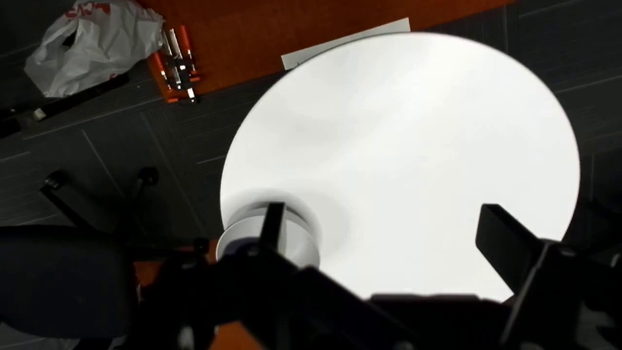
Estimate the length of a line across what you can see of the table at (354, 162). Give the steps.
Real size ≈ 56.5 cm
Edges: (227, 155), (579, 176)
Apparent size = √((579 - 227)² + (176 - 155)²) = 353 px
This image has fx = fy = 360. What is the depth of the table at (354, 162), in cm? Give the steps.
Distance from the camera = focal length × real size / apparent size = 360 × 56.5 / 353 = 57.6 cm
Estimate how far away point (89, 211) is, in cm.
147.9
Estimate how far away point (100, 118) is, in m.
1.301
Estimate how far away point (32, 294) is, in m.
1.080
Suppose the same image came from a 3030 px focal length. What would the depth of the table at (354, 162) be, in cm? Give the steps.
Distance from the camera = focal length × real size / apparent size = 3030 × 56.5 / 353 = 485.0 cm
